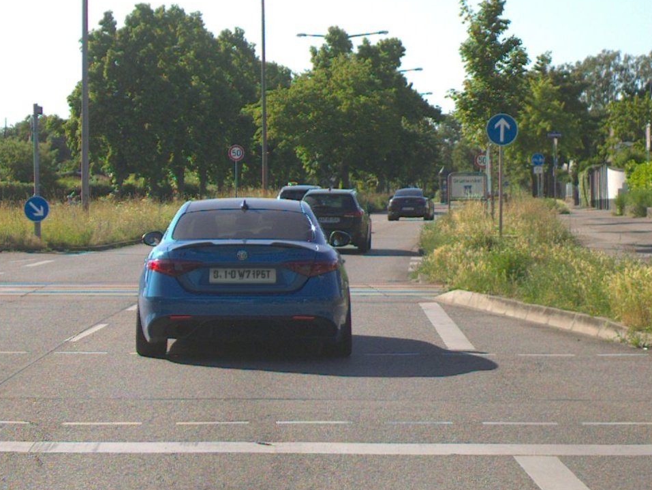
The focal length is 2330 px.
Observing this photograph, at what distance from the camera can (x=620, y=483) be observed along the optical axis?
12.1 metres

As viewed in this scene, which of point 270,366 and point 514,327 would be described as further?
point 514,327

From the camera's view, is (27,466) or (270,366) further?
(270,366)

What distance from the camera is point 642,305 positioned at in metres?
23.5

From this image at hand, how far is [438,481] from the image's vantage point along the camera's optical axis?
39.9ft

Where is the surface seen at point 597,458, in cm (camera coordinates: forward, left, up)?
(1322, -153, -119)

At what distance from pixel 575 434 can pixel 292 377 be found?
408cm

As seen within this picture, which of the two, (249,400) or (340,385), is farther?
(340,385)

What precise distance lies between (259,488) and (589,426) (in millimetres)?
3729

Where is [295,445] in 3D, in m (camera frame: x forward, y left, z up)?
(13.58, 0.18, -1.16)

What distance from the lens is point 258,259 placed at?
754 inches

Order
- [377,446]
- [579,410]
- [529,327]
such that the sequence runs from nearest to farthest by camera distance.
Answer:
[377,446] → [579,410] → [529,327]

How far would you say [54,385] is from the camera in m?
17.1

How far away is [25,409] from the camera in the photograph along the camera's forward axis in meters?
15.4

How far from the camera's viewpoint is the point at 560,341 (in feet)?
74.1

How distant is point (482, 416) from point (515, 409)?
0.67 meters

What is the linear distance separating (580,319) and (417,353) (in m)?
5.41

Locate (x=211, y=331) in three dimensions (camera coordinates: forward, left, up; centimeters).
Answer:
(1917, 94, -71)

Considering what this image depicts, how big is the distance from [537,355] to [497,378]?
2521mm

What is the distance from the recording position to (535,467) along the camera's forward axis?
12806 millimetres

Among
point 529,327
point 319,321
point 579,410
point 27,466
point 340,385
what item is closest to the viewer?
point 27,466

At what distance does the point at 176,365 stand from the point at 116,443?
557 cm

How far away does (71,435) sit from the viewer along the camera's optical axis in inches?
556
